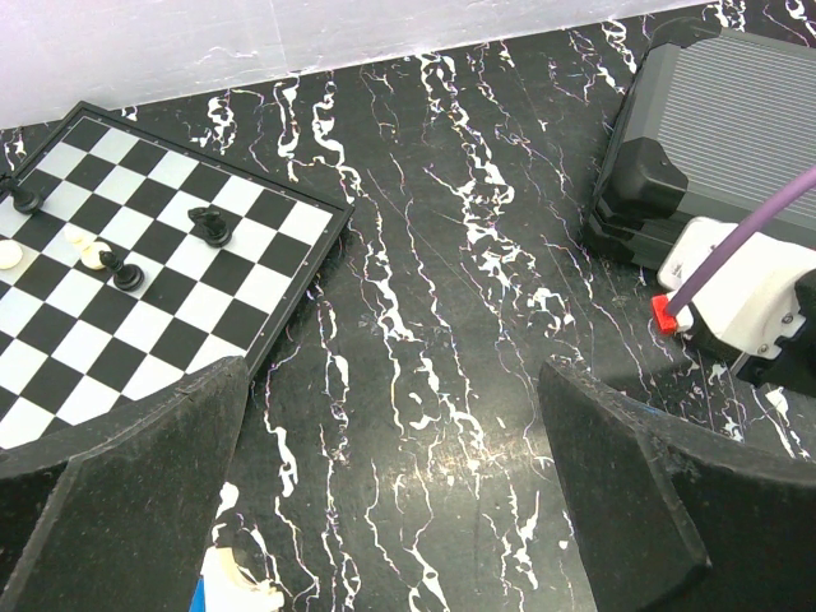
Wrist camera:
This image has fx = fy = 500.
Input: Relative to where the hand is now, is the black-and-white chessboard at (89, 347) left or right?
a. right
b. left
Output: b.
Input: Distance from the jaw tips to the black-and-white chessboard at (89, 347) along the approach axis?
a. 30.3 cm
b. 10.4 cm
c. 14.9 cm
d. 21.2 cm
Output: c.
